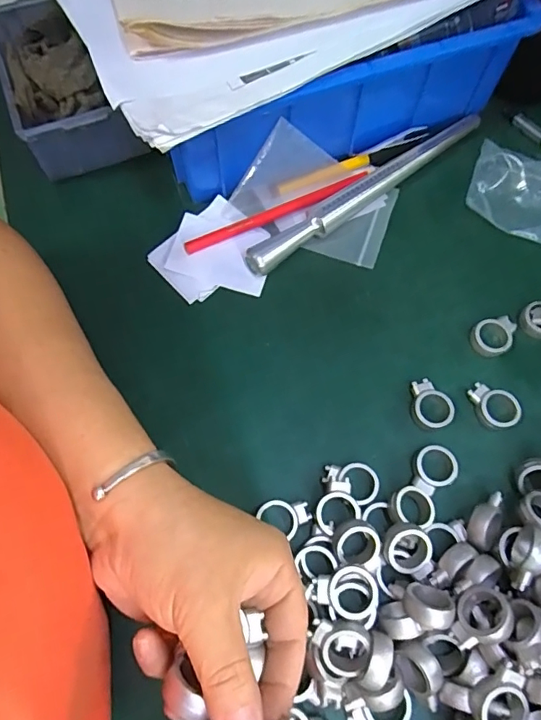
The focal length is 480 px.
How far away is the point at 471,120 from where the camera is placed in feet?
1.313

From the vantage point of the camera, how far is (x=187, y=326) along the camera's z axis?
348 mm

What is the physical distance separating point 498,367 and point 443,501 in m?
0.102

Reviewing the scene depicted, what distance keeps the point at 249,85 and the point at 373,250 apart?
142mm

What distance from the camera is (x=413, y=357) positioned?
333mm

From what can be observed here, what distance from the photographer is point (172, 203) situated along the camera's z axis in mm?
382

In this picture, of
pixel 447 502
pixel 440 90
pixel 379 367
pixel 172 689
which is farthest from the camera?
pixel 440 90

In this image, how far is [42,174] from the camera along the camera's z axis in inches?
15.51

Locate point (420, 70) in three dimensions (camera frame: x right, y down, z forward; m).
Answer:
(0.106, -0.204, 0.339)

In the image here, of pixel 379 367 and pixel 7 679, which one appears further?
pixel 379 367

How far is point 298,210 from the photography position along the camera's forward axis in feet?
1.233

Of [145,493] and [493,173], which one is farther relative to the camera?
[493,173]

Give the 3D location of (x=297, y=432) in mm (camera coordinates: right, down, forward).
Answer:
(18, 48, 315)

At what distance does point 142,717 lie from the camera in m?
0.254

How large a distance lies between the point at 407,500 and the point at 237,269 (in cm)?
19.6

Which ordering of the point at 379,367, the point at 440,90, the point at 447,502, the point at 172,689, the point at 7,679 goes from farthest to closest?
1. the point at 440,90
2. the point at 379,367
3. the point at 447,502
4. the point at 172,689
5. the point at 7,679

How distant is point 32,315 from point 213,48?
215mm

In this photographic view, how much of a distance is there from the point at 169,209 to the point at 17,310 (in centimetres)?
17.4

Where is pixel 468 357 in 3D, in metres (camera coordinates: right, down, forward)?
(0.138, -0.002, 0.335)

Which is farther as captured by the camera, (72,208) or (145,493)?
(72,208)

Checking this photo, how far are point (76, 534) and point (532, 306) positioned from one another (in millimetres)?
321

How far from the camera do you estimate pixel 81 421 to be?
0.219 meters

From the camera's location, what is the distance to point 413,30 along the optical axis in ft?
1.064
